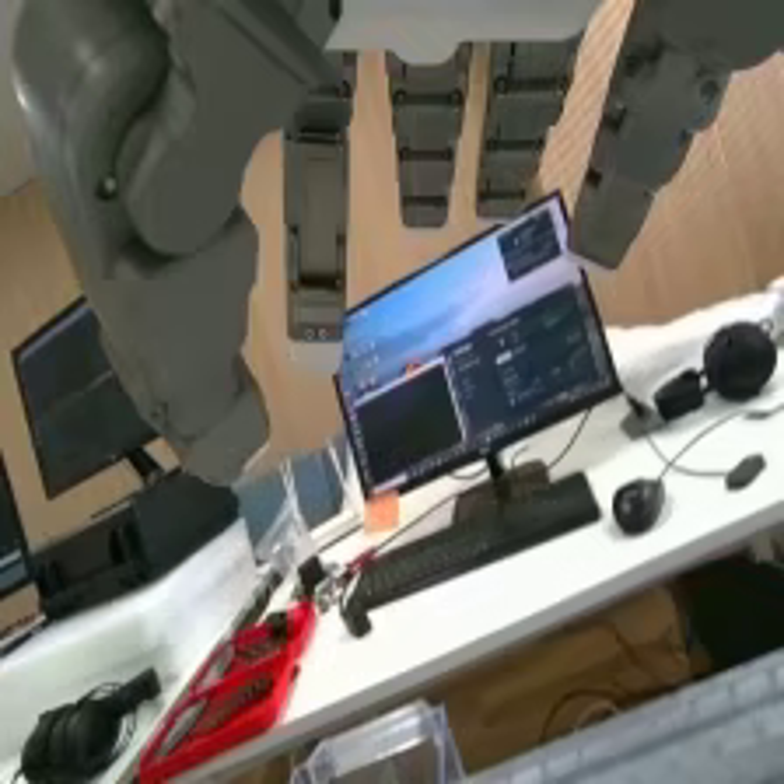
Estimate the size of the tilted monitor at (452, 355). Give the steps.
Actual size ≈ 52.7 cm
Edges: (344, 406), (589, 293)
Apparent size = √((589 - 344)² + (406 - 293)²) = 270 px
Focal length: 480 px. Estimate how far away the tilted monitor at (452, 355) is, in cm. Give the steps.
Distance = focal length · actual size / apparent size = 480 · 52.7 / 270 = 93.7 cm
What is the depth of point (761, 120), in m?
2.359
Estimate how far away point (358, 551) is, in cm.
111.1
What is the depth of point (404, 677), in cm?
61.1
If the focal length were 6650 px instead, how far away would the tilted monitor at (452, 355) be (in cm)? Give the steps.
Distance = focal length · actual size / apparent size = 6650 · 52.7 / 270 = 1298.0 cm
